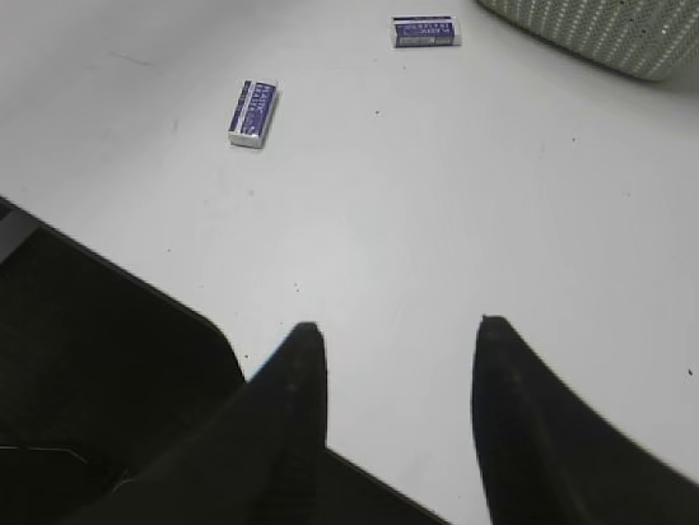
The eraser at pixel (252,111) is approximately 0.02 m in width.
